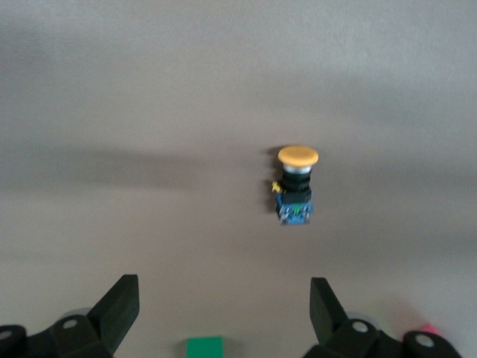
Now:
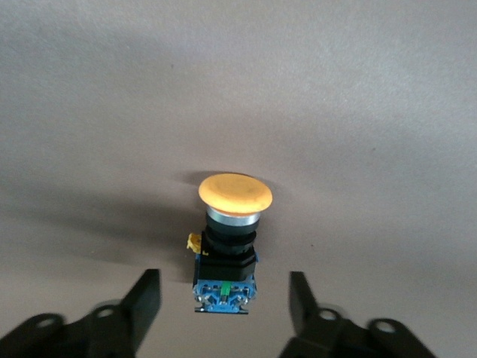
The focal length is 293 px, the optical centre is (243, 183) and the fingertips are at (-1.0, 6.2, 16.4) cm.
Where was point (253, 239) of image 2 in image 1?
[308, 180]
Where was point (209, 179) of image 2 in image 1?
[282, 150]
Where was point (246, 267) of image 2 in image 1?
[306, 196]
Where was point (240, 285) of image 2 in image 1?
[304, 206]
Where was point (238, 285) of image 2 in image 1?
[303, 206]
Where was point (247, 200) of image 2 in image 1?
[305, 159]
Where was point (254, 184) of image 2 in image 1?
[308, 150]
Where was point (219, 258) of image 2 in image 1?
[292, 192]
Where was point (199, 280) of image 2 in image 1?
[282, 206]
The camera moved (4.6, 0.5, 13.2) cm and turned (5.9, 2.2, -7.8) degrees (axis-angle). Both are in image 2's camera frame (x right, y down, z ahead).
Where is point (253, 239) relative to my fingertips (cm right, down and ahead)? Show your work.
Match in image 1: (308, 180)
Lens distortion: small
Corrected for the turn = (308, 180) rotated by (-5.9, -2.2, 7.8) degrees = (294, 218)
Parallax in x = 294 - 253 = 41 px
Pixels from centre = 294 - 243 = 51 px
Depth = (focal length * move right - pixels from centre * move ahead) / parallax = (293 * 4.6 - 51 * 13.2) / 41 = (1347.8 - 673.2) / 41 = 674.6 / 41 = 16.5 cm
Right of the camera = (x - centre x) * depth / focal length = (253 - 243) * 16.5 / 293 = 0.6 cm
Down from the camera = (y - centre y) * depth / focal length = (239 - 183) * 16.5 / 293 = 3.2 cm
Offset = (right, down, depth) - fingertips = (0.6, 3.2, 16.5) - (-1.0, 6.2, 16.4) = (1.6, -3.0, 0.1) cm
Would the fingertips close on that exact spot? no
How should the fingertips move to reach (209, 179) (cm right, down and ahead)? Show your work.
Match in image 1: (282, 150)
Lens distortion: small
Corrected for the turn = (282, 150) rotated by (-5.9, -2.2, 7.8) degrees = (272, 185)
Parallax in x = 272 - 209 = 63 px
Pixels from centre = 272 - 243 = 29 px
Depth = (focal length * move right - pixels from centre * move ahead) / parallax = (293 * 4.6 - 29 * 13.2) / 63 = (1347.8 - 382.8) / 63 = 965 / 63 = 15.3 cm
Right of the camera = (x - centre x) * depth / focal length = (209 - 243) * 15.3 / 293 = -1.8 cm
Down from the camera = (y - centre y) * depth / focal length = (179 - 183) * 15.3 / 293 = -0.2 cm
Offset = (right, down, depth) - fingertips = (-1.8, -0.2, 15.3) - (-1.0, 6.2, 16.4) = (-0.8, -6.4, -1.1) cm
Would the fingertips close on that exact spot? no
